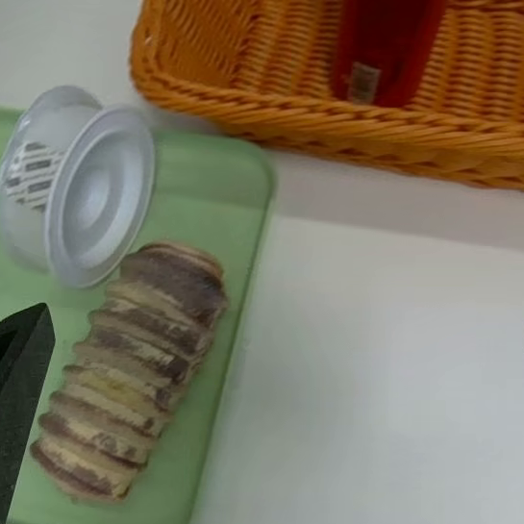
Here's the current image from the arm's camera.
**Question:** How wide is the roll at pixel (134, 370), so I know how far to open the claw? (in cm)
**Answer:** 6.6

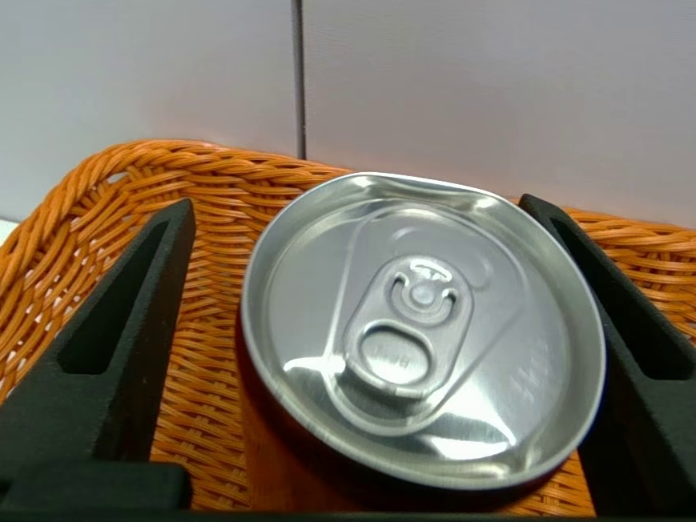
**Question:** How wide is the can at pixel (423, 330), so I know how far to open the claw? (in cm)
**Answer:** 5.4

